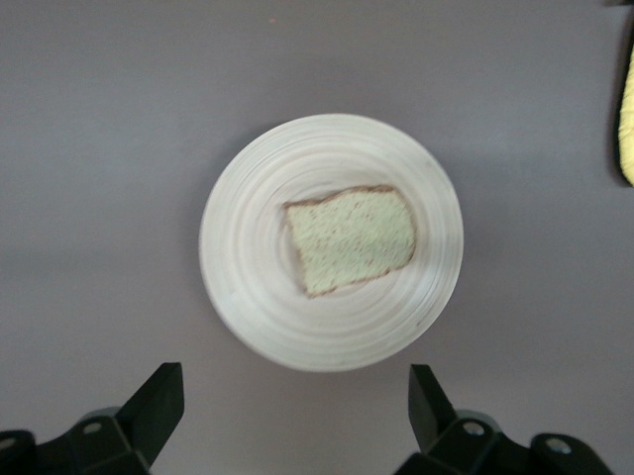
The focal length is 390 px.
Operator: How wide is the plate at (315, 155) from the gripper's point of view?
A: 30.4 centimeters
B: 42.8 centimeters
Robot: A: 30.4 centimeters
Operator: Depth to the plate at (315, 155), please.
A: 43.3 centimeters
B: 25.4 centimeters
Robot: A: 43.3 centimeters
